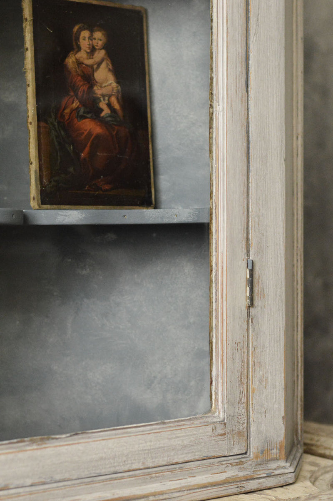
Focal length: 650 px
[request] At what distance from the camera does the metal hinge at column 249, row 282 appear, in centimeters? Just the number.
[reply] 83.1
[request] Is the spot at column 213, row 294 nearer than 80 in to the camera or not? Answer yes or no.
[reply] Yes
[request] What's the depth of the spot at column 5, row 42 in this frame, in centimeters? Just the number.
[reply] 79.2
